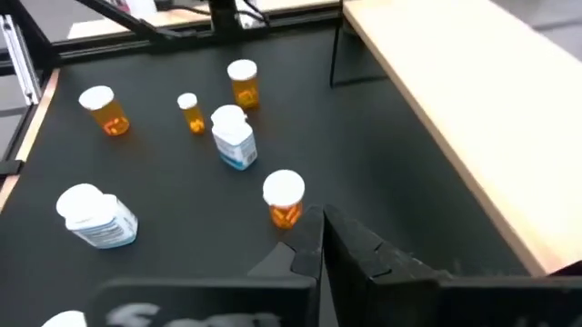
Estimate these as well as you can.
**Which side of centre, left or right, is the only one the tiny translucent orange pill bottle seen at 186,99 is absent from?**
right

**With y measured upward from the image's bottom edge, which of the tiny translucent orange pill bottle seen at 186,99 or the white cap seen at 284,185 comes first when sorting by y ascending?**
the white cap

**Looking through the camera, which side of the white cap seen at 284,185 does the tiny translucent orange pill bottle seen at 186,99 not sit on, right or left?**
right

